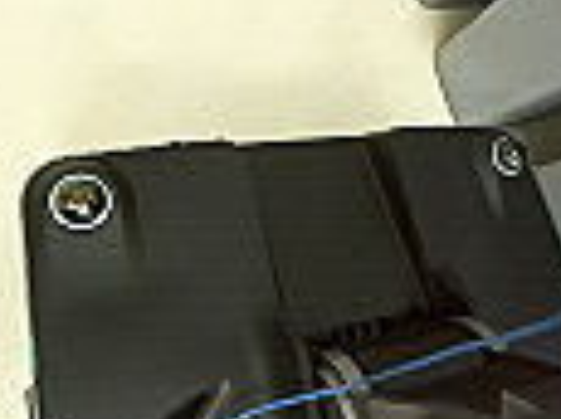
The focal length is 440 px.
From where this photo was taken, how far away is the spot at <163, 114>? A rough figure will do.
0.77 m
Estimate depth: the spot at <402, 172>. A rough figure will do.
0.55 m
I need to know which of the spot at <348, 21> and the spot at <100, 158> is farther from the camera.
the spot at <348, 21>
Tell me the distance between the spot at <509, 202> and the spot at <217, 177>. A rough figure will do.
0.40 m
